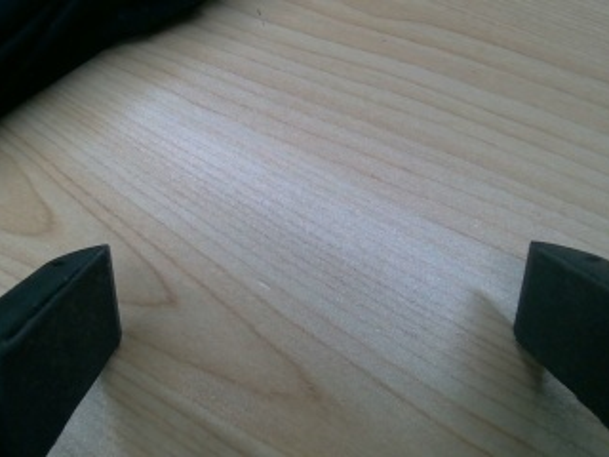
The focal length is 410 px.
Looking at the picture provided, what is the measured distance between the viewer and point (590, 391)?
0.07 m

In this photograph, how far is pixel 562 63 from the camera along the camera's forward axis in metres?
0.14

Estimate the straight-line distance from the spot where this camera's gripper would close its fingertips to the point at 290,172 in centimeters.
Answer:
2.5

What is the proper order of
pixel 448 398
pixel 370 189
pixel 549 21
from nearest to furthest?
pixel 448 398 < pixel 370 189 < pixel 549 21

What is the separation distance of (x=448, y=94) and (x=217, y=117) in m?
0.07

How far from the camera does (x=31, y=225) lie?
0.10 metres

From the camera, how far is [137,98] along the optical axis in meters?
0.13

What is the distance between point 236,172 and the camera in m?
0.12

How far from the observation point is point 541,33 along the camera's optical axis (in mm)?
148

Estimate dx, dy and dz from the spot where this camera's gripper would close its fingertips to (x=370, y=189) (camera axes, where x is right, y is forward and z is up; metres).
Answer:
(0.017, 0.003, 0.019)

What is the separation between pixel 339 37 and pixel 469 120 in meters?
0.05

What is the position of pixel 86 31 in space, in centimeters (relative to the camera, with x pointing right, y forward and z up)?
(-6.7, 12.2, 6.1)

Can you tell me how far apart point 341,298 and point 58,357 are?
62mm

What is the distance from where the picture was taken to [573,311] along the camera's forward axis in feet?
0.24

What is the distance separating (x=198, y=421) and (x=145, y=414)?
1.2 centimetres

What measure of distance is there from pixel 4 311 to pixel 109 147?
72 millimetres

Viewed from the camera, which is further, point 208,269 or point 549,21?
point 549,21

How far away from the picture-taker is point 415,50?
142mm

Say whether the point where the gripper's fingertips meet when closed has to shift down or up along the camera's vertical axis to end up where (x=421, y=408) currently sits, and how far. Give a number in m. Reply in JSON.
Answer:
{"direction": "down", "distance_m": 0.031}

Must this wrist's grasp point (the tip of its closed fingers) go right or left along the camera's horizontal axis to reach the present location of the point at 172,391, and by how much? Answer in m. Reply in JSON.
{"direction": "left", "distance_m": 0.030}

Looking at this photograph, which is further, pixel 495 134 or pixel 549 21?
pixel 549 21

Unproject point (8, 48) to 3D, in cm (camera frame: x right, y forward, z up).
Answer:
(-7.9, 10.5, 4.8)

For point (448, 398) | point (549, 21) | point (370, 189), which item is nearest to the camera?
point (448, 398)

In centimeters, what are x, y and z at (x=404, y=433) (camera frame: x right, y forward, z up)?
(2.1, 8.9, -4.3)

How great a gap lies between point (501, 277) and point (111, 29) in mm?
138

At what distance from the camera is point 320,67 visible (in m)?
0.14

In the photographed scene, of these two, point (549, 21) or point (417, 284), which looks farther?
point (549, 21)
